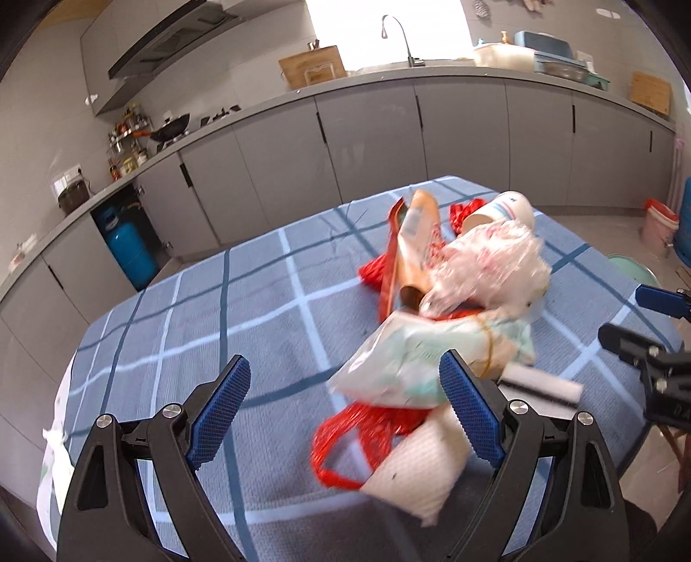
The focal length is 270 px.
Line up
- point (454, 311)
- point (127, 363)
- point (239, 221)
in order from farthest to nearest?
point (239, 221)
point (127, 363)
point (454, 311)

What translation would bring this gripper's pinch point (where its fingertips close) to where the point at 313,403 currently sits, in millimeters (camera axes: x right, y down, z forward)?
(-23, 62, 69)

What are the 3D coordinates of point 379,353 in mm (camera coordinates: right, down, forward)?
(17, 33, 123)

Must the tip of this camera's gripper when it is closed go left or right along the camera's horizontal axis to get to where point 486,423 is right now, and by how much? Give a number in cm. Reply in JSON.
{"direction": "right", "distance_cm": 4.5}

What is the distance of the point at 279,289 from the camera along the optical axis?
1.064 feet

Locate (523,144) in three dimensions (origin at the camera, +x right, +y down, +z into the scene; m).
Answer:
(0.846, -0.652, 0.906)

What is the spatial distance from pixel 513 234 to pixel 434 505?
0.567 feet

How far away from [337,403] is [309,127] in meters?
1.161

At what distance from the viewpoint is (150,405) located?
0.222 meters

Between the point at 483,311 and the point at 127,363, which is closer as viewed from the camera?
the point at 483,311

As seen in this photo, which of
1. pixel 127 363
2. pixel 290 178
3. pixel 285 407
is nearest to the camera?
pixel 285 407

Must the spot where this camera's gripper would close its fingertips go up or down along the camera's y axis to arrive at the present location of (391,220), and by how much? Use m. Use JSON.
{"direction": "up", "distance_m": 0.106}

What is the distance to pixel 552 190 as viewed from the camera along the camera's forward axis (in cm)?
101.2

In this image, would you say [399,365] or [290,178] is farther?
[290,178]

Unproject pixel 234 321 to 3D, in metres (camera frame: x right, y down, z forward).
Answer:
(-0.131, 0.045, 0.302)

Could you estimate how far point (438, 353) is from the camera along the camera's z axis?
123 mm

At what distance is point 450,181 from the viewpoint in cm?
47.5

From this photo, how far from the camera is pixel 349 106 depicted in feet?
3.133

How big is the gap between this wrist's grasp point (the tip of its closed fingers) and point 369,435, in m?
0.070

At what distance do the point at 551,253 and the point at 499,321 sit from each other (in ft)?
0.685

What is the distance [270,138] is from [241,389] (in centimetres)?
125.5

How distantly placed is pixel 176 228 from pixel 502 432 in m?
1.853

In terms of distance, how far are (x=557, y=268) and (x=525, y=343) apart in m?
0.169

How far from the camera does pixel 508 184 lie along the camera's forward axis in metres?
1.061

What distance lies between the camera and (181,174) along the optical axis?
1217 millimetres

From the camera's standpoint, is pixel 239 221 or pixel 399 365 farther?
pixel 239 221

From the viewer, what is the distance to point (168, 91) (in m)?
1.311
